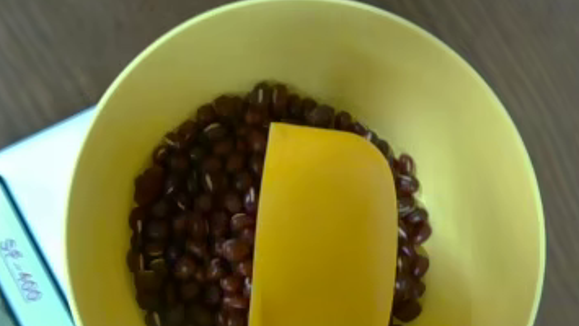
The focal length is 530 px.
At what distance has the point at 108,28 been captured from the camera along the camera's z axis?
0.21 m

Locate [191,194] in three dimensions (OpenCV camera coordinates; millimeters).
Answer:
(-29, 10, 157)

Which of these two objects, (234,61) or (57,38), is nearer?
(234,61)

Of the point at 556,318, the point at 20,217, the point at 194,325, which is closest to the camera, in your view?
the point at 194,325

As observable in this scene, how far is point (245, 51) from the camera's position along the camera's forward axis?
15.1cm

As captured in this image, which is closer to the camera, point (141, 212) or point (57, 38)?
point (141, 212)

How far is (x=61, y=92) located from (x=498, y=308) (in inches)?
6.76

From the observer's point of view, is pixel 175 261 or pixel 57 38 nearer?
pixel 175 261

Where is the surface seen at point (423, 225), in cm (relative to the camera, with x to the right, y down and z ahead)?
(4.2, 2.0, 17.1)

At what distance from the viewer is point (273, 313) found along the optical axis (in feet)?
0.34

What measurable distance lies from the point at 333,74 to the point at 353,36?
16 millimetres

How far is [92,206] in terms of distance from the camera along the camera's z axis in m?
0.13

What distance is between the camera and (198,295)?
0.495ft

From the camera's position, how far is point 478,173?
0.506 feet

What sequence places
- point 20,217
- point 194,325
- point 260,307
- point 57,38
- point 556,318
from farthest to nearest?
point 556,318 → point 57,38 → point 20,217 → point 194,325 → point 260,307

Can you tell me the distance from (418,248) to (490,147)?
4.1 centimetres

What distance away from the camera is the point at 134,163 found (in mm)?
146

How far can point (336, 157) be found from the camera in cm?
12.0

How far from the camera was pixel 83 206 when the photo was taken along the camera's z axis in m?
0.12

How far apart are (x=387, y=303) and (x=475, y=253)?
54 mm

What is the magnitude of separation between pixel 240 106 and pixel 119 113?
0.04 meters

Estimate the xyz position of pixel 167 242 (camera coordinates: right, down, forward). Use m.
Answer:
(-0.036, 0.023, 0.152)

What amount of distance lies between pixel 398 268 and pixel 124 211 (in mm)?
86
